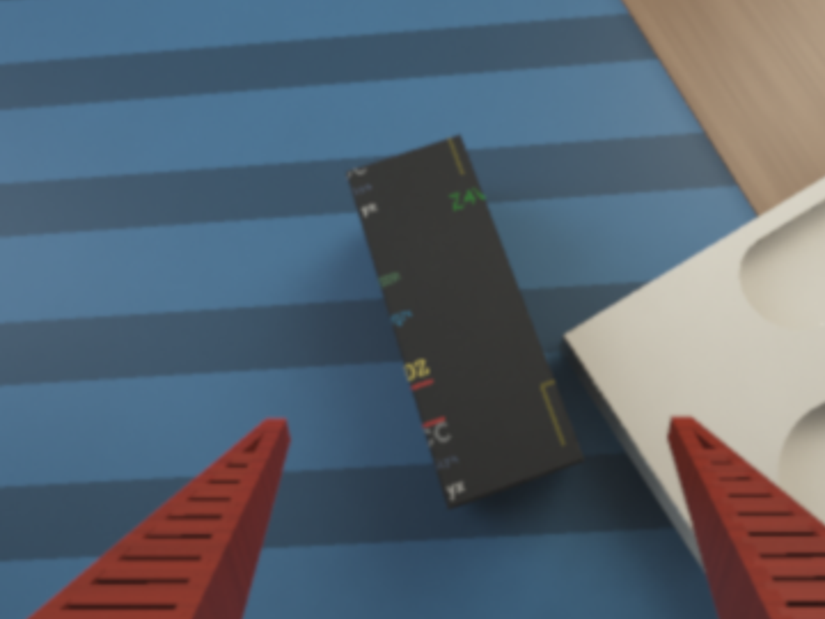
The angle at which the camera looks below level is 73 degrees.
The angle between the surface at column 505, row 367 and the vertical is 90 degrees.
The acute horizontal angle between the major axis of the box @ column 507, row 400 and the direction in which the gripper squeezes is 72 degrees.
